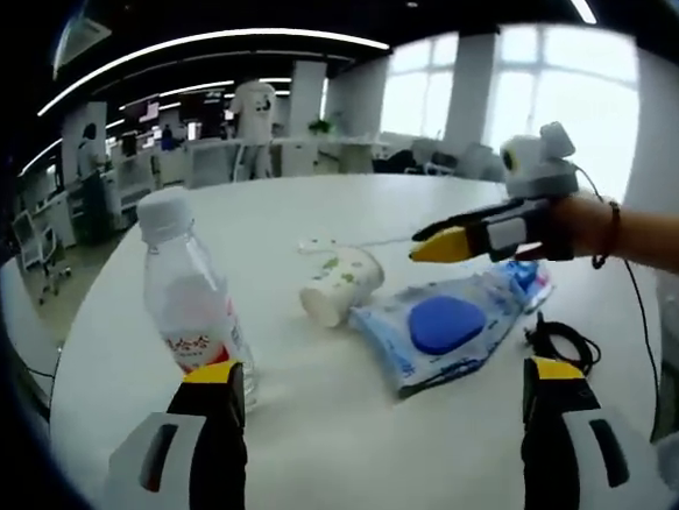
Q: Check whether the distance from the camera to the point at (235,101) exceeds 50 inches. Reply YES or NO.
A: YES
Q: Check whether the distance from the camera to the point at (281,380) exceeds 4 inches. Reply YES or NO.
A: YES
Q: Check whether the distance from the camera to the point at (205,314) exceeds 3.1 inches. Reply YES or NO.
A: YES
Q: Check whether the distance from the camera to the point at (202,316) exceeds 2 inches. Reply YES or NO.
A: YES
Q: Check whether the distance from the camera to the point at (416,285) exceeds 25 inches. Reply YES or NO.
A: NO
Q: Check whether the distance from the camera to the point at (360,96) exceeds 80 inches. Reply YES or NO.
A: YES
